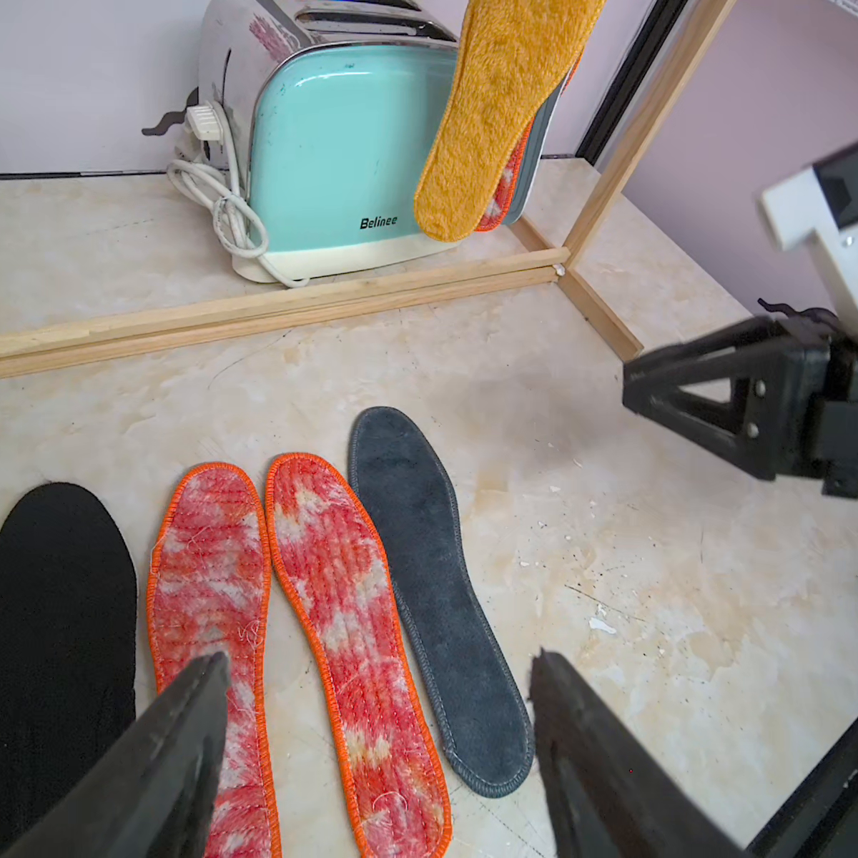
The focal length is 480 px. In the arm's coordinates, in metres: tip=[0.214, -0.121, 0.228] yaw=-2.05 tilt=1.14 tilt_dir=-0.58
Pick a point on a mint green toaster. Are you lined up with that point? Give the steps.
Mint green toaster: pixel (329, 79)
Spot straight below the gripper: (292, 765)
Error right in the image ≈ -0.021 m (as if seen from straight overhead; perspective puts the point's pixel right of the landing spot)
Error up in the image ≈ 0.385 m
Image right, in the arm's axes = (cos(yaw), sin(yaw)) = (cos(-2.05), sin(-2.05)) = (-0.461, -0.887)
Image up, in the arm's axes = (-sin(yaw), cos(yaw)) = (0.887, -0.461)
Move = error right × image right + error up × image up = -0.021 × (-0.461, -0.887) + 0.385 × (0.887, -0.461) = (0.351, -0.159) m
Target = tip + move = (0.214, -0.121) + (0.351, -0.159) = (0.565, -0.280) m
Distance to move = √(0.351² + (-0.159)²) = 0.385 m
Lined up (within 0.02 m)? 0.385 ≥ 0.02, so no
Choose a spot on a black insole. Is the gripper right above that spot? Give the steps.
Black insole: pixel (58, 597)
Spot straight below the gripper: (292, 765)
Error right in the image ≈ -0.143 m
Error up in the image ≈ 0.074 m
Image right, in the arm's axes = (cos(yaw), sin(yaw)) = (cos(-2.05), sin(-2.05)) = (-0.461, -0.887)
Image up, in the arm's axes = (-sin(yaw), cos(yaw)) = (0.887, -0.461)
Move = error right × image right + error up × image up = -0.143 × (-0.461, -0.887) + 0.074 × (0.887, -0.461) = (0.132, 0.093) m
Target = tip + move = (0.214, -0.121) + (0.132, 0.093) = (0.346, -0.028) m
Distance to move = √(0.132² + 0.093²) = 0.161 m
Lined up (within 0.02 m)? 0.161 ≥ 0.02, so no
